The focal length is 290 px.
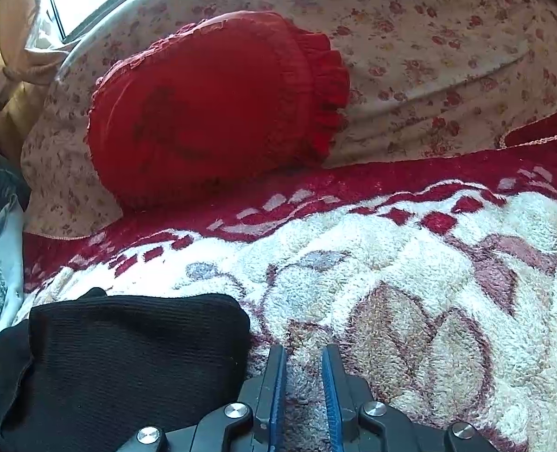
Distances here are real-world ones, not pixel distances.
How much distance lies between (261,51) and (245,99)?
0.07 m

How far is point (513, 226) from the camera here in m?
0.14

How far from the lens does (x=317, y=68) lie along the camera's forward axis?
33.5cm

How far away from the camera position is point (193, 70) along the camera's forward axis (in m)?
0.33

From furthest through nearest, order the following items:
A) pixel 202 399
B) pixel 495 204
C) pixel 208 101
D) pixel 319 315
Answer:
pixel 208 101
pixel 495 204
pixel 319 315
pixel 202 399

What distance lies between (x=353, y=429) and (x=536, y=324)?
0.10 meters

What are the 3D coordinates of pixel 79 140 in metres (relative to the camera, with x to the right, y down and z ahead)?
(-0.501, -0.244, 0.581)

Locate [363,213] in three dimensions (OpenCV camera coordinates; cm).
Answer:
(6.1, -1.0, 20.3)

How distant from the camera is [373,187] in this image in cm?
23.8

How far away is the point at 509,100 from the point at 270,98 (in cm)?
36.9

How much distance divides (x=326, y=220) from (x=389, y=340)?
0.356ft

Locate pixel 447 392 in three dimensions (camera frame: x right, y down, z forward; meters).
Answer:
(0.067, 0.063, 0.084)

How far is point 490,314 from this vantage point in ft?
0.34

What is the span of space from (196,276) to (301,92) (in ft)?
0.86

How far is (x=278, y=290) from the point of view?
0.16 meters

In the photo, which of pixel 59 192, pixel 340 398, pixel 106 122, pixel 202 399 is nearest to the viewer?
pixel 340 398

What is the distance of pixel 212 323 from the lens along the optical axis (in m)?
0.13

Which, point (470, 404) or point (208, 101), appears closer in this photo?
point (470, 404)

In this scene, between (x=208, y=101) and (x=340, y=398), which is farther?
(x=208, y=101)

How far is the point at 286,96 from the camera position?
1.095 feet

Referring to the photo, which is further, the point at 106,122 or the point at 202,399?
the point at 106,122

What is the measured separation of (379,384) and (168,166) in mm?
370

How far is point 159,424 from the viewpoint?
3.75 inches
